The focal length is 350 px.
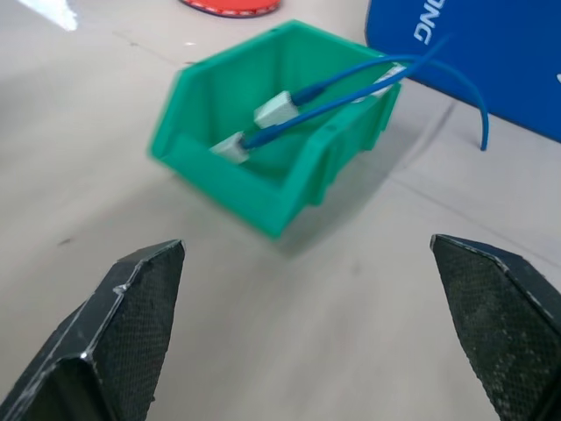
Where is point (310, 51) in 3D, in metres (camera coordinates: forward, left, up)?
(0.305, -0.031, 0.141)

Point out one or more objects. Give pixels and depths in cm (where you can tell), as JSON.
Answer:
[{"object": "white coupler", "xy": [278, 109], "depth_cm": 29.2}, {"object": "blue cable", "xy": [335, 104]}]

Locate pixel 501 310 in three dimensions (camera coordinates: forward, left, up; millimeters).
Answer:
(71, -47, -21)

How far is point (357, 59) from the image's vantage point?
11.50 inches

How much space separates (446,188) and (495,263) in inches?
9.35

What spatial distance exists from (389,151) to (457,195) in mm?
68

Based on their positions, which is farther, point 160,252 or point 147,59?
point 147,59

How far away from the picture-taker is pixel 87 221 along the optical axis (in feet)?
0.783

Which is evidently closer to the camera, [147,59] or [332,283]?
[332,283]

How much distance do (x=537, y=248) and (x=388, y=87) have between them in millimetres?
163

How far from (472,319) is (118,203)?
236mm

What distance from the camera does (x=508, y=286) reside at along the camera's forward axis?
2.72 inches

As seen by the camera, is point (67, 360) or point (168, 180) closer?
point (67, 360)

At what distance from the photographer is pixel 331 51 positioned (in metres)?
0.299

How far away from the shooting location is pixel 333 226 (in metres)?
0.251

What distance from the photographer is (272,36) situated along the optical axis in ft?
0.908

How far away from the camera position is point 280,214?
21.4cm

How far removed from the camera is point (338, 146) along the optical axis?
0.222 meters
